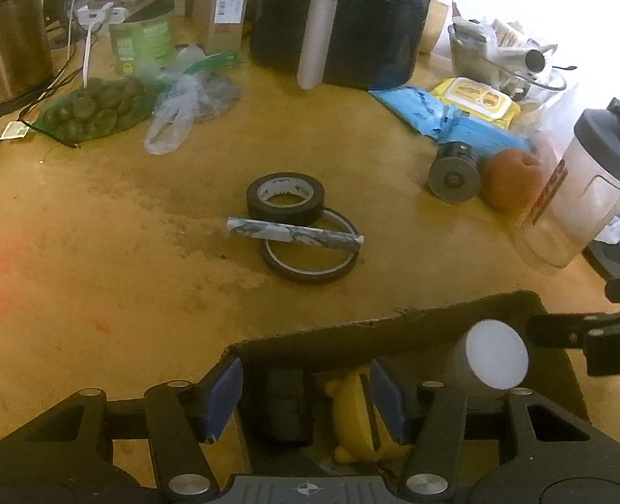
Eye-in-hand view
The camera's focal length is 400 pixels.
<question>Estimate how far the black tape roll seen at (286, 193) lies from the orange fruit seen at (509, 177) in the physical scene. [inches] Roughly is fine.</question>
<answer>10 inches</answer>
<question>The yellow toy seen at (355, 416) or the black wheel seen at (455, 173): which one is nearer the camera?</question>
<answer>the yellow toy</answer>
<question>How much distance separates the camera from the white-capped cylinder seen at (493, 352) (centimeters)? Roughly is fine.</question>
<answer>25 centimeters</answer>
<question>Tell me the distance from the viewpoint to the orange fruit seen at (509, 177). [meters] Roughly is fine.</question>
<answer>0.40 meters</answer>
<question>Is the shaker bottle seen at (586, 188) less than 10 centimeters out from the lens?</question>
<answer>no</answer>
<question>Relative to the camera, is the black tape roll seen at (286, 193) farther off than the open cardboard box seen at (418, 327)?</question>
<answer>yes</answer>
